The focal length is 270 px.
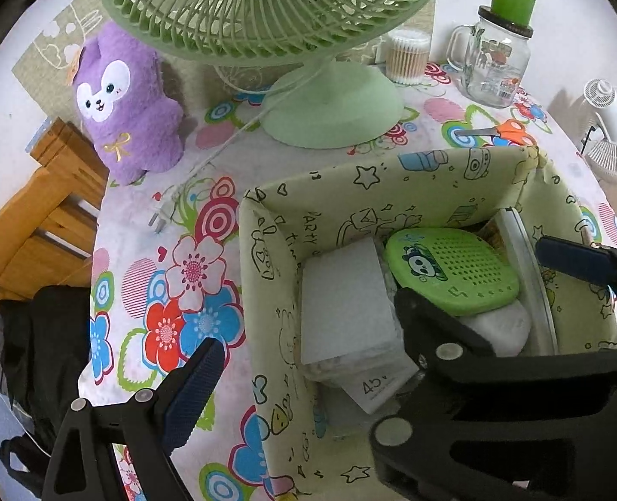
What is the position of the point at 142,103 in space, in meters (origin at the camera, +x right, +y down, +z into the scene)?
(-0.189, -0.168, 0.221)

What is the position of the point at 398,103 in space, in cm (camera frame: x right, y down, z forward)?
(10.4, -17.9, 26.9)

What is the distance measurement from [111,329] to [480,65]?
0.54 metres

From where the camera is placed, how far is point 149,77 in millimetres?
209

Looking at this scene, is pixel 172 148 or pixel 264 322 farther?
pixel 172 148

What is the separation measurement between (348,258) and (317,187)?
0.05 meters

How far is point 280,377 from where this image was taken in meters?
0.10

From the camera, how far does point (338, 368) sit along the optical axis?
4.72 inches

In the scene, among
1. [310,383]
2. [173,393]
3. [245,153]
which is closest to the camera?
[173,393]

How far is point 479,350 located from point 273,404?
0.257ft

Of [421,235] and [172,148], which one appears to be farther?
[172,148]

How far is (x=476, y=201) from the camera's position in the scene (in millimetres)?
149

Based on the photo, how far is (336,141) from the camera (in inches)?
10.15

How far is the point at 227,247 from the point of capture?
235 millimetres

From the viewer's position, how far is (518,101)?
26.4 centimetres

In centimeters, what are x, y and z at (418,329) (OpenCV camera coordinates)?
(3.6, 2.5, 7.8)

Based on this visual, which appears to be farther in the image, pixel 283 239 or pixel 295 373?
pixel 283 239

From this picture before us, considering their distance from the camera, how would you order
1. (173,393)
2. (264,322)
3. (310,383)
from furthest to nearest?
(310,383)
(264,322)
(173,393)

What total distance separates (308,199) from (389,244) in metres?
0.06

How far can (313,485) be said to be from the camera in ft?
0.27

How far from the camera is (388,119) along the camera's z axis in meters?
0.26

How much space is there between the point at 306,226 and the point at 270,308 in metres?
0.06

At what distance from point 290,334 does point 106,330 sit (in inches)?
9.70
